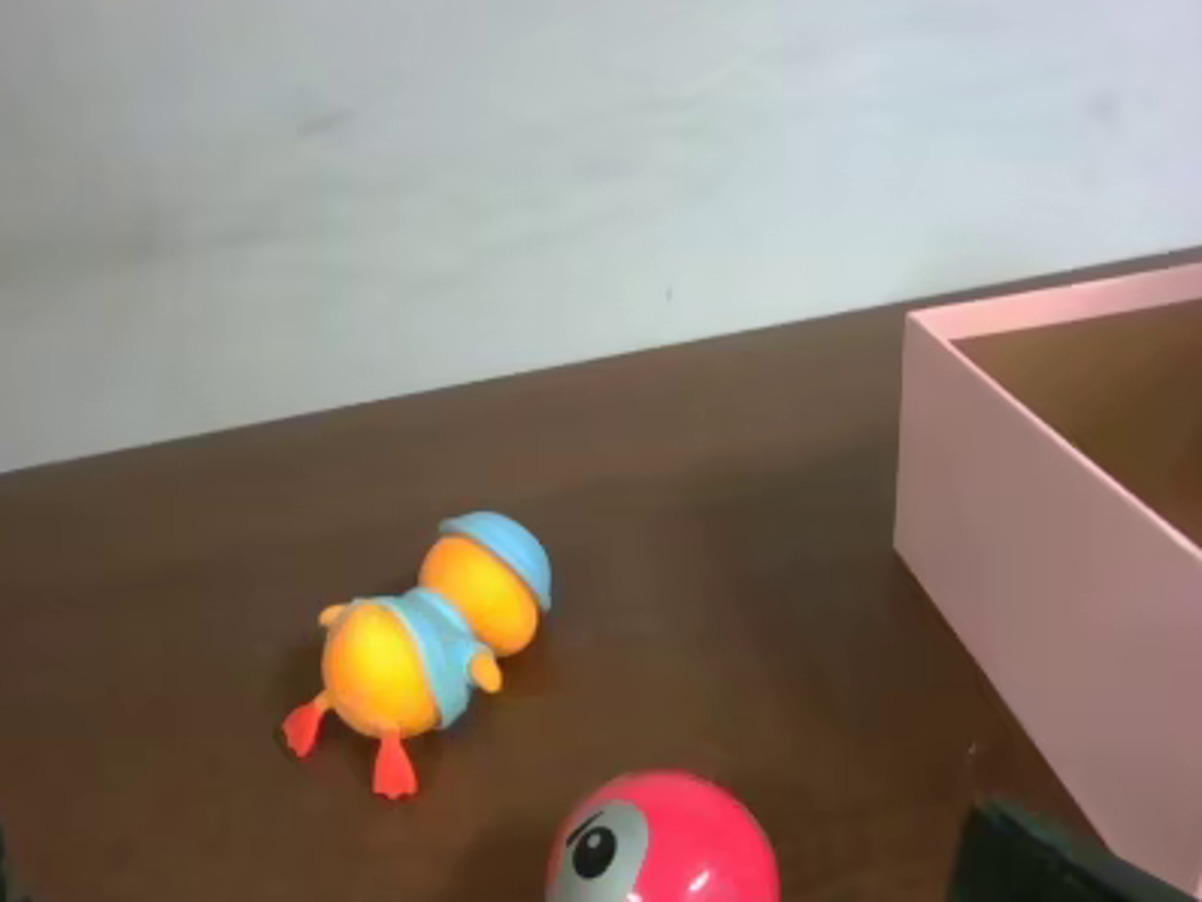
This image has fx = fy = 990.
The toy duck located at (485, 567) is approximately 2.1 inches in width.
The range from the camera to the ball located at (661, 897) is 8.8 inches.
